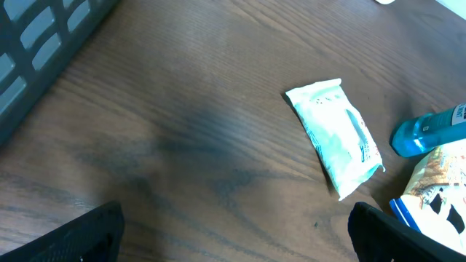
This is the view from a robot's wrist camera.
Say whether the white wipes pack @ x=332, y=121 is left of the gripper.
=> no
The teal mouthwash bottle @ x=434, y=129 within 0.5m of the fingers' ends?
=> yes
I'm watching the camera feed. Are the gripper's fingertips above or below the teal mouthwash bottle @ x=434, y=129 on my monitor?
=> below
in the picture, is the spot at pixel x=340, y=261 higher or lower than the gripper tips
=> lower
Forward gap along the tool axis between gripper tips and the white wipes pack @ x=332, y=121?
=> roughly 0.151m
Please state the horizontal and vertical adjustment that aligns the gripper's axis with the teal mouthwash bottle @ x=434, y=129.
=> 0.237m right; 0.048m down
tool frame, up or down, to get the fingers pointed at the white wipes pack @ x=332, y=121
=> down
